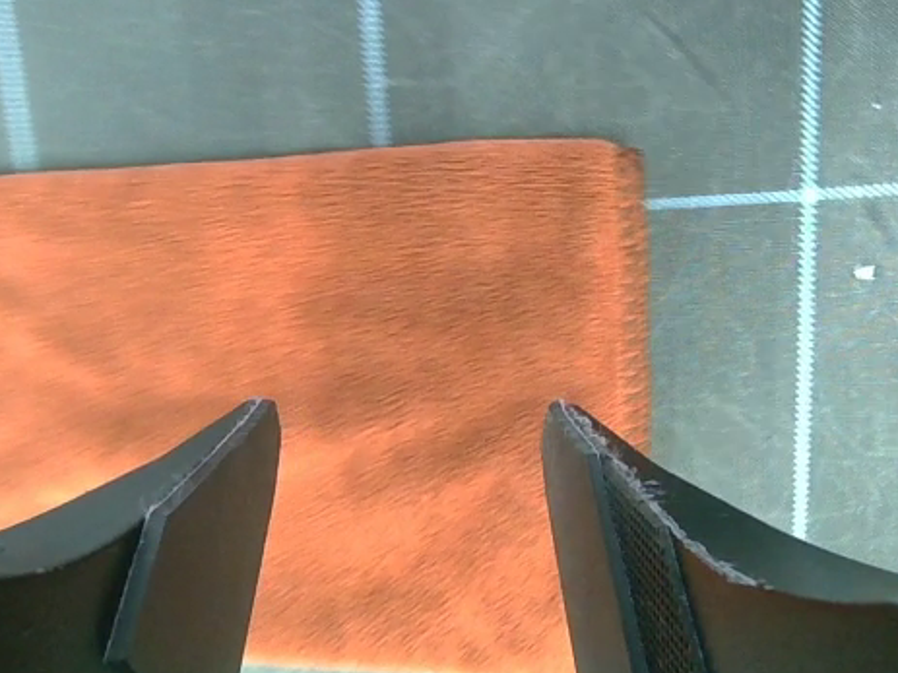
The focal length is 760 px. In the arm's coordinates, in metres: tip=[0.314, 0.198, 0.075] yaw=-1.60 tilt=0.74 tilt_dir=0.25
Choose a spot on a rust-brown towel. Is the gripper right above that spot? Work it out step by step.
Rust-brown towel: pixel (16, 338)
Going straight down, the gripper lands at: (455, 374)
Gap right in the picture ≈ -0.128 m
Gap up in the picture ≈ 0.003 m
Picture right, in the arm's axes = (cos(yaw), sin(yaw)) = (cos(-1.60), sin(-1.60)) = (-0.029, -1.000)
Picture up, in the arm's axes = (-sin(yaw), cos(yaw)) = (1.000, -0.029)
Move = gap right * picture right + gap up * picture up = -0.128 * (-0.029, -1.000) + 0.003 * (1.000, -0.029) = (0.007, 0.128) m
New position = tip + move = (0.314, 0.198) + (0.007, 0.128) = (0.321, 0.326) m
Length of the move = sqrt(0.007^2 + 0.128^2) = 0.128 m
Lined up (within 0.02 m)? 0.128 >= 0.02, so no
